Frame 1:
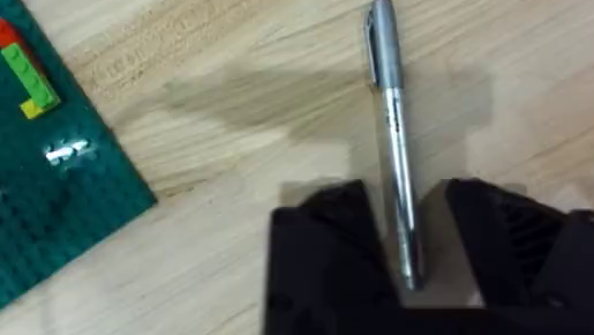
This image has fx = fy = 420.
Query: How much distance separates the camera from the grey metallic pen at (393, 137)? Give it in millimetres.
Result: Roughly 203 mm.
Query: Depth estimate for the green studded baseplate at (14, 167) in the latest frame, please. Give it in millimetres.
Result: Roughly 209 mm.
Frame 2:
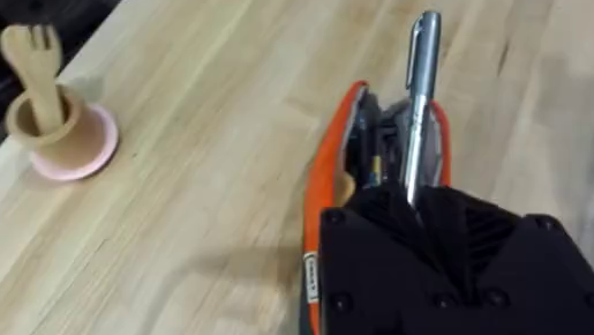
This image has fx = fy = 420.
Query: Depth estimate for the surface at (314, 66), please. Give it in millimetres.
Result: Roughly 451 mm.
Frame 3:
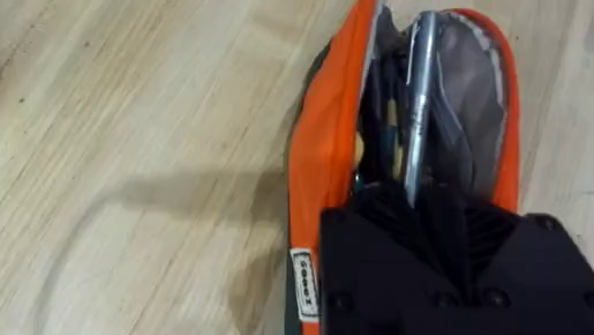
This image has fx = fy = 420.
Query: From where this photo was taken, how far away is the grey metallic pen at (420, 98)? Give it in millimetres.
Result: Roughly 204 mm.
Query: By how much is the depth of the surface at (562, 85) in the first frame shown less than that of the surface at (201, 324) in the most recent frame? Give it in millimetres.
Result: 43 mm.
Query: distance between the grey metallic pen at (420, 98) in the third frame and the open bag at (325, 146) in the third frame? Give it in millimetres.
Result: Roughly 55 mm.
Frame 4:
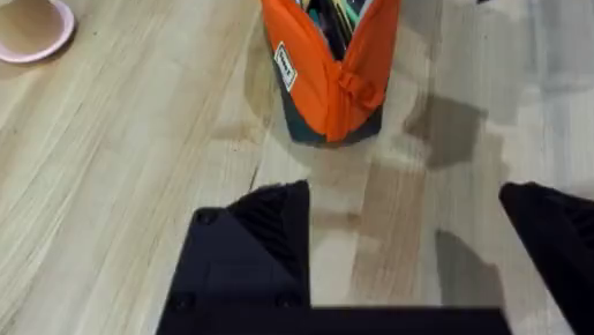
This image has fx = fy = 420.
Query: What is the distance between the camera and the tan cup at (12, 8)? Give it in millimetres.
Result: Roughly 358 mm.
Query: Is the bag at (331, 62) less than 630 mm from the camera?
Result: Yes.
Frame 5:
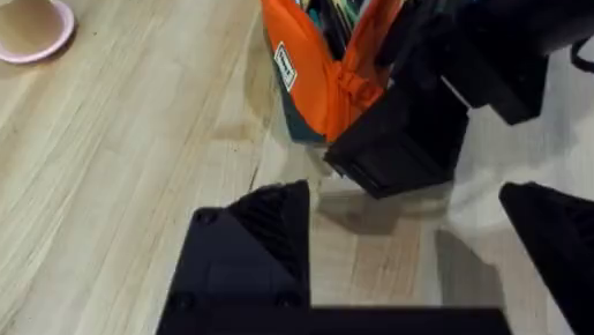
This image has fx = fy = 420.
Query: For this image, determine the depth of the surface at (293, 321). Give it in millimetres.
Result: Roughly 115 mm.
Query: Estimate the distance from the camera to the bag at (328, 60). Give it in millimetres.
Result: Roughly 284 mm.
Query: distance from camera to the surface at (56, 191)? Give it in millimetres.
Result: Roughly 345 mm.
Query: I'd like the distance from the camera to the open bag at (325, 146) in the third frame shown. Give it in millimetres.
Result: Roughly 191 mm.
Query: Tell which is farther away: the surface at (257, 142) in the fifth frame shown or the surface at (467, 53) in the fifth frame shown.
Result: The surface at (257, 142) in the fifth frame shown.
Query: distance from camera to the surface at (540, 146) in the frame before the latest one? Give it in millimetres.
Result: Roughly 342 mm.
